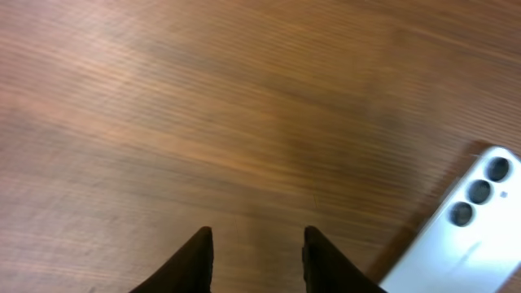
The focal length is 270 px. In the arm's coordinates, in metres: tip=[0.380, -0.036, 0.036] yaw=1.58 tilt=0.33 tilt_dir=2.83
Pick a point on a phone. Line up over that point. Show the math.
Phone: at (461, 256)
Going straight down, the gripper lands at: (249, 196)
Gap right in the image ≈ 0.133 m
Gap up in the image ≈ -0.043 m
Image right, in the arm's axes = (cos(yaw), sin(yaw)) = (cos(1.58), sin(1.58)) = (-0.009, 1.000)
Image up, in the arm's axes = (-sin(yaw), cos(yaw)) = (-1.000, -0.009)
Move = gap right × image right + gap up × image up = 0.133 × (-0.009, 1.000) + (-0.043) × (-1.000, -0.009) = (0.042, 0.133) m
Goal = tip + move = (0.380, -0.036) + (0.042, 0.133) = (0.422, 0.097) m
Distance to move = √(0.042² + 0.133²) = 0.139 m
Lined up to begin with (within 0.02 m)? 0.139 ≥ 0.02, so no
